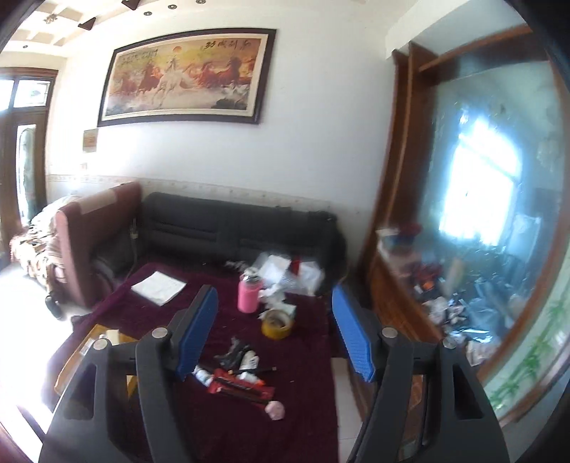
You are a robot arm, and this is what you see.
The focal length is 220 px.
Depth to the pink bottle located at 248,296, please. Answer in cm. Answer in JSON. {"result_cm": 78.7}
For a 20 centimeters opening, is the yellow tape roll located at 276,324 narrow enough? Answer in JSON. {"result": true}
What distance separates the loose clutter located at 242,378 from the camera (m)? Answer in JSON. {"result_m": 0.519}
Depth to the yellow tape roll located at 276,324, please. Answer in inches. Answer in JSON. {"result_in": 29.0}
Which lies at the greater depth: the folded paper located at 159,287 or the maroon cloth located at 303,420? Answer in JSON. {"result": "folded paper"}
